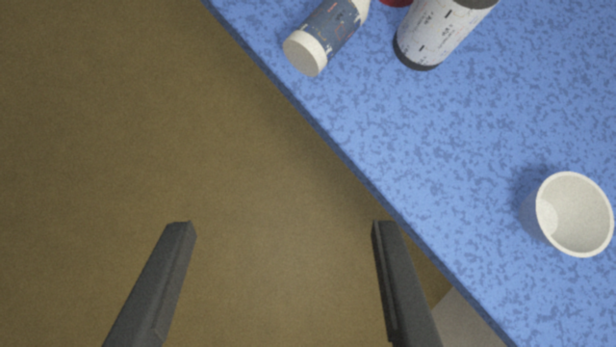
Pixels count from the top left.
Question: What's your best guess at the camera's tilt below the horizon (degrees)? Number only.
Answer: 75

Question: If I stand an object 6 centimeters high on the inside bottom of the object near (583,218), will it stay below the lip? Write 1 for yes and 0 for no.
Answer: 0

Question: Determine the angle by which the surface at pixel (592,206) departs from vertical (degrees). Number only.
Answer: 20

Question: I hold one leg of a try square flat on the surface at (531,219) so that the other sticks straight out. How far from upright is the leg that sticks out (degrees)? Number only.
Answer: 70

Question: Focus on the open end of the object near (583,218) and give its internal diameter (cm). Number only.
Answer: 8

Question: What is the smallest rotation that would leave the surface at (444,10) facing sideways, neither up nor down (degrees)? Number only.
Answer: 0

